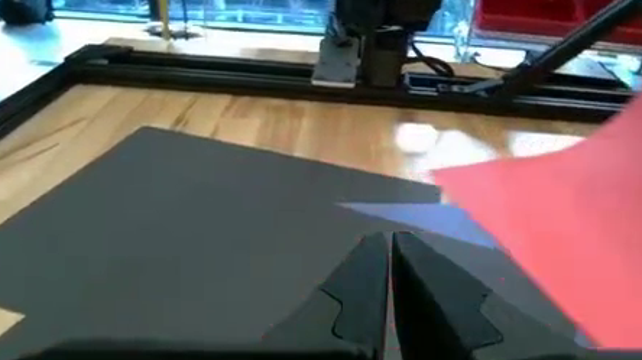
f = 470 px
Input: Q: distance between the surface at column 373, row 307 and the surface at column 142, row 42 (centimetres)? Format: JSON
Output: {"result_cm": 68.8}
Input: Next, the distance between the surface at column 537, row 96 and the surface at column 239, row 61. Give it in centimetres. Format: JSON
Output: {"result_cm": 38.1}
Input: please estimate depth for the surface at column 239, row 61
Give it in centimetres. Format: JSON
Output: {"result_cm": 60.7}
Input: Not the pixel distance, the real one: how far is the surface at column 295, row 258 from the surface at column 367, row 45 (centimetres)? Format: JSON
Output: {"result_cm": 29.9}
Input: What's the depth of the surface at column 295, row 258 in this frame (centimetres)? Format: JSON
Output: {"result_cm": 33.7}
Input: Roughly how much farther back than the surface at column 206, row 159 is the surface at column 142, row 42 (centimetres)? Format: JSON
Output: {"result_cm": 22.9}
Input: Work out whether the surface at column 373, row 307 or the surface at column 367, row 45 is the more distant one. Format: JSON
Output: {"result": "surface at column 367, row 45"}
